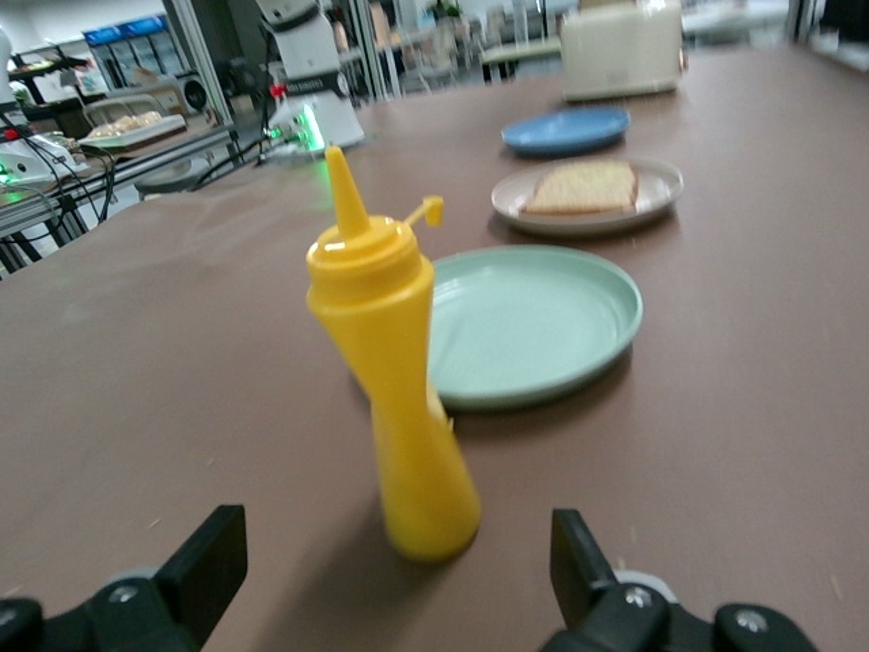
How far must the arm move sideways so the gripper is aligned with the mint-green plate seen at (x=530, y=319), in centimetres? right 8.1
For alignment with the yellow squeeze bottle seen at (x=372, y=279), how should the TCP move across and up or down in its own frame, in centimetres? left 1.0 and up 7.4
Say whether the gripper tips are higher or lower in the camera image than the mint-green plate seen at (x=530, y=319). lower
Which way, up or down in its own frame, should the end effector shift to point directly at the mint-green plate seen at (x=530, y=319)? up
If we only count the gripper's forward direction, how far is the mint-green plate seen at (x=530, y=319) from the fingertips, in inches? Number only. 9.1
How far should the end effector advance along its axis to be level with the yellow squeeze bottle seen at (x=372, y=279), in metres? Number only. 0.010
